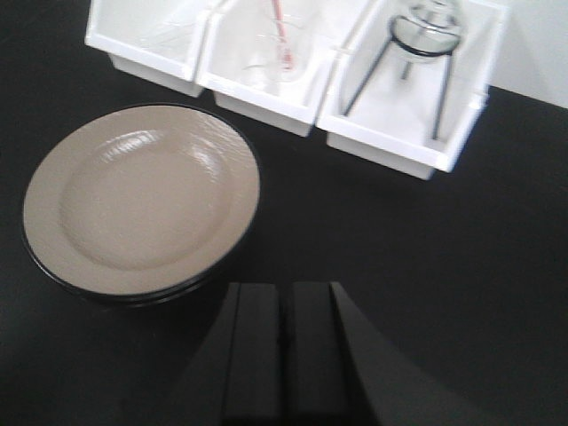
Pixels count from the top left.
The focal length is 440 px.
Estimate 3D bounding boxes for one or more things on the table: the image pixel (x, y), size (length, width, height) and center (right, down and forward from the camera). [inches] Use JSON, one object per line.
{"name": "beige plate", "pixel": [140, 200], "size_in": [8.3, 8.2, 2.8], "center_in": [-5.3, -0.2, 17.9]}

